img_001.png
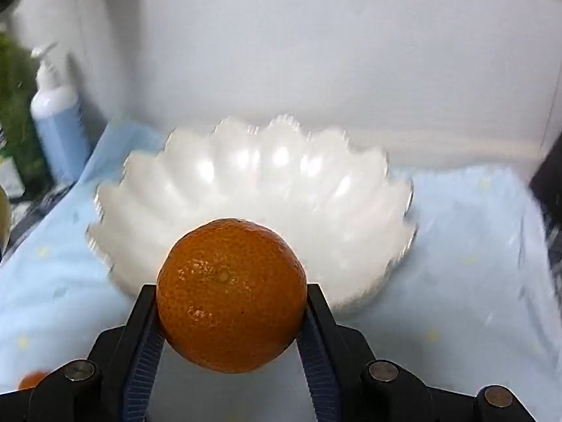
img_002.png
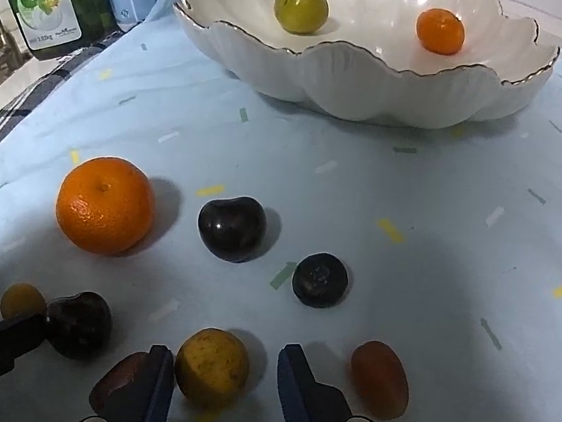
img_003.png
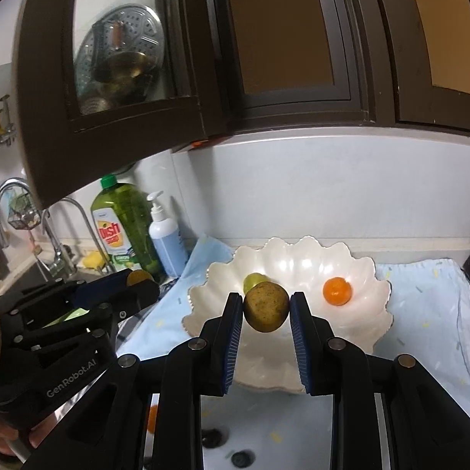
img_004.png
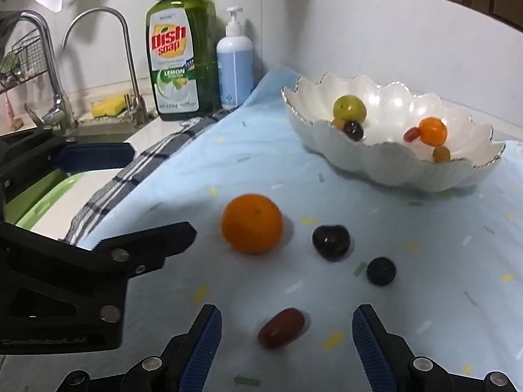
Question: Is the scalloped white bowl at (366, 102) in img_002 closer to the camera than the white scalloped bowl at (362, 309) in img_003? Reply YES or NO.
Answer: YES

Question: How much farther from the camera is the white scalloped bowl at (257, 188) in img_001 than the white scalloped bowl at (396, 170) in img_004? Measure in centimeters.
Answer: 22

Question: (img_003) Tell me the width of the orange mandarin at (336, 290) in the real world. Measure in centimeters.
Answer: 4

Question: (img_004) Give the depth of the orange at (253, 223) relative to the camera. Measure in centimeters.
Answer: 19

